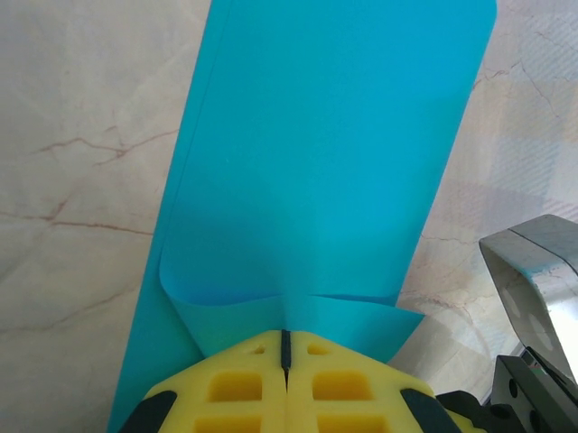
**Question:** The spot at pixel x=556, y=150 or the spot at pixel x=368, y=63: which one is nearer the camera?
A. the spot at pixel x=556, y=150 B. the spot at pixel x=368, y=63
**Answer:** B.

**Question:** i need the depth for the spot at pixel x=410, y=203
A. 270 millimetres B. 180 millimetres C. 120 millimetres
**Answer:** C.

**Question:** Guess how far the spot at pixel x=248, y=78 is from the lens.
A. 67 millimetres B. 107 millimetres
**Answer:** A.

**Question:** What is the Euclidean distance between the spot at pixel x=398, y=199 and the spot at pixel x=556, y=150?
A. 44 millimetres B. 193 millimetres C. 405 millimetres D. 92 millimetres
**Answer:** B.

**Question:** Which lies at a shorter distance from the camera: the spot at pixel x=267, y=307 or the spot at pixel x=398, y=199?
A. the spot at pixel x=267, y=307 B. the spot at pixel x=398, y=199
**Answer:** A.

